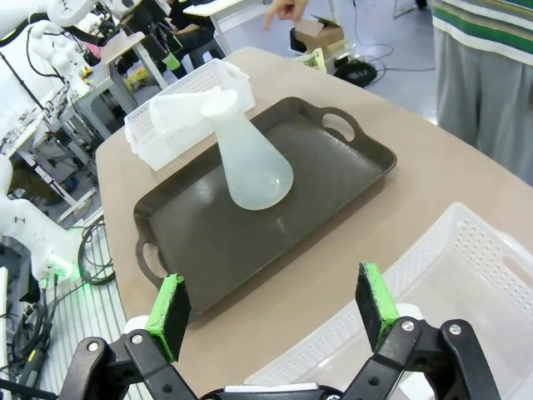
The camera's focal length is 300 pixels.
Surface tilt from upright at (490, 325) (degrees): 89°
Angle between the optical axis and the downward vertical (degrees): 43°
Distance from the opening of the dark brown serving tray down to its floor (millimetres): 24 mm
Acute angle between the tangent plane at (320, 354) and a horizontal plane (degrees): 81°
